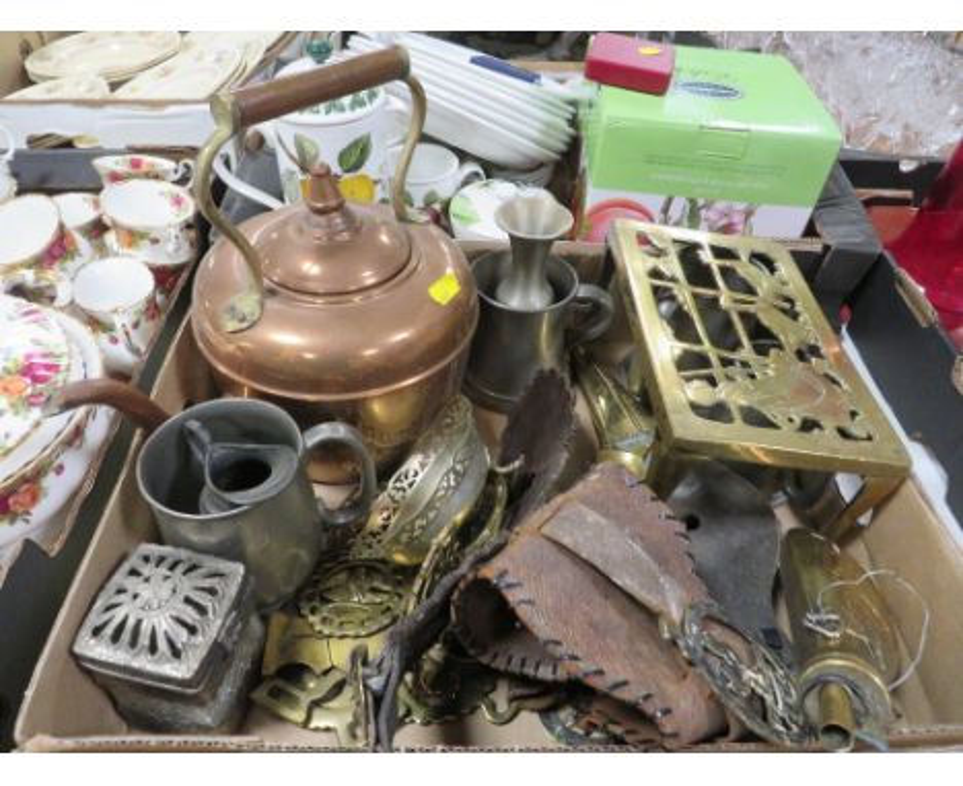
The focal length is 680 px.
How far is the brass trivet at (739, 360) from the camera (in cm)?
61.5
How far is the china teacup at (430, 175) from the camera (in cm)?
89.7
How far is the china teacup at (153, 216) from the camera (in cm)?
73.2
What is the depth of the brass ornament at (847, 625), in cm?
54.4
